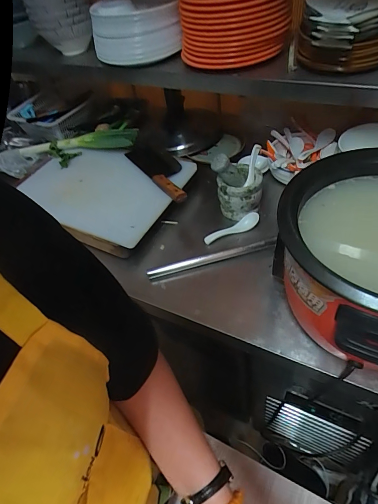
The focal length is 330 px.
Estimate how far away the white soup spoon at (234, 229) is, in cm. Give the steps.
Edges: (206, 245), (259, 216)
Physical span parallel to the image plane ≈ 14.6 cm
Span in pixels = √((259 − 206)² + (245 − 216)²) = 60 px
Distance = focal length × physical span ÷ span in pixels = 330 × 14.6 ÷ 60 = 80.3 cm
